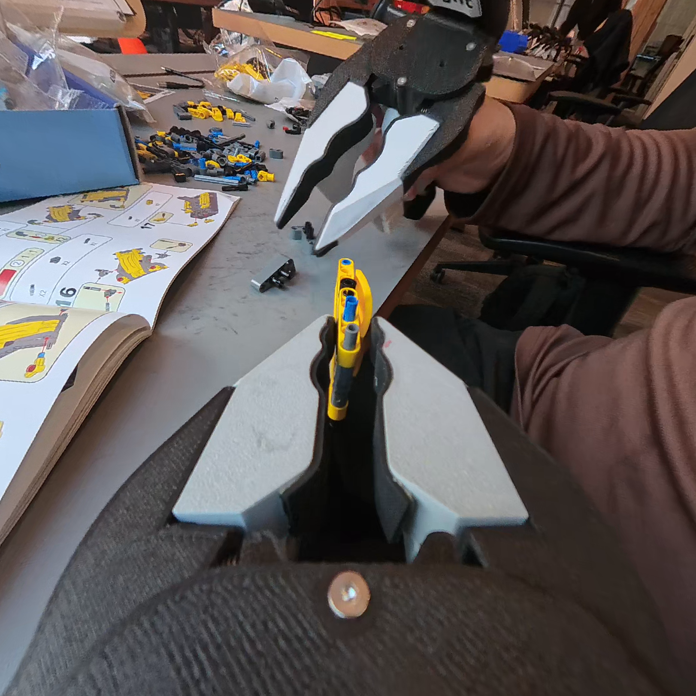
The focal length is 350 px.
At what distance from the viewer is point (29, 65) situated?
0.27 m

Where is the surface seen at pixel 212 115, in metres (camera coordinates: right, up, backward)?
(-0.185, 0.318, -0.483)

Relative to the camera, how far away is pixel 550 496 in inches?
2.60

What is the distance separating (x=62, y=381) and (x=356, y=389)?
4.74 inches

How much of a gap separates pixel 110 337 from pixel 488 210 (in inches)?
12.73

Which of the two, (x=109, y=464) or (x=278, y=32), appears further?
(x=278, y=32)

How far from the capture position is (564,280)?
81.5cm

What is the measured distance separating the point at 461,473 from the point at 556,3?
294.97 inches

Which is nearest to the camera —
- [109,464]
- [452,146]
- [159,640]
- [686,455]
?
[159,640]

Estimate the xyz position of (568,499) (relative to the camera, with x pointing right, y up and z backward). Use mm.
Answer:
(43, -29, -66)

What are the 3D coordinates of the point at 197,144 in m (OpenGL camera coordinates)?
(-0.161, 0.218, -0.378)

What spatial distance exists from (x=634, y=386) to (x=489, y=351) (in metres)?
0.12

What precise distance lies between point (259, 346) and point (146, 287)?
0.07 meters

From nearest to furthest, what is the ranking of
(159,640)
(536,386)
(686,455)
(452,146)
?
1. (159,640)
2. (686,455)
3. (452,146)
4. (536,386)

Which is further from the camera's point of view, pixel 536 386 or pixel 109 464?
pixel 536 386

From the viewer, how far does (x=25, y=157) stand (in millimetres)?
240

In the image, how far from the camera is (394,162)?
203 millimetres

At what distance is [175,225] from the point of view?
26.0 cm

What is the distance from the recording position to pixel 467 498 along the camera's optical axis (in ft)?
0.22

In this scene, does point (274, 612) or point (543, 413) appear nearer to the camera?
point (274, 612)

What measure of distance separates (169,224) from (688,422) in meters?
0.34

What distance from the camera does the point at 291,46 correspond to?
2.637 feet

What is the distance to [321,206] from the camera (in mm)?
326
